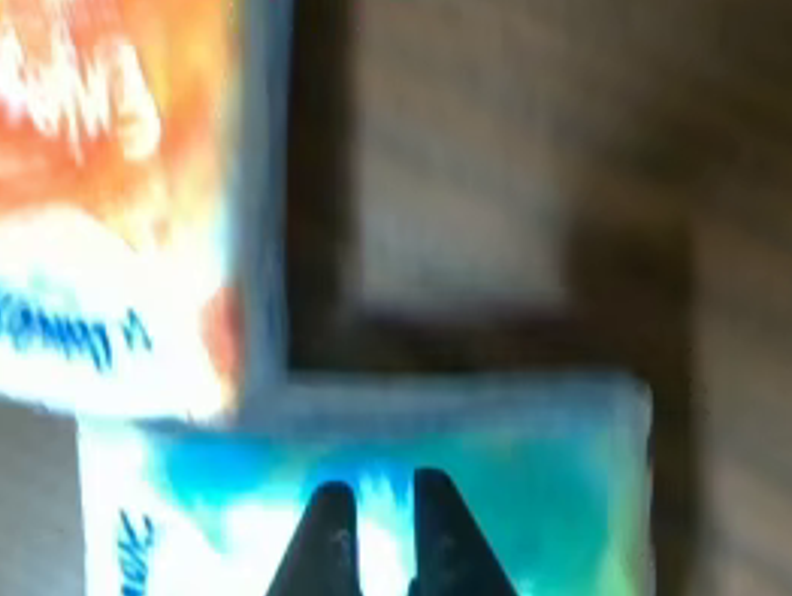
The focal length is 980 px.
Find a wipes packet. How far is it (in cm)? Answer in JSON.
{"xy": [327, 515], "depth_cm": 8.4}
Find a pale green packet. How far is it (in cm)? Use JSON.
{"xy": [536, 440], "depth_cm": 11.5}
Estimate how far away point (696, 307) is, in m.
0.136
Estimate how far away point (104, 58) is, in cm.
12.2
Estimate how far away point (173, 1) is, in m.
0.119
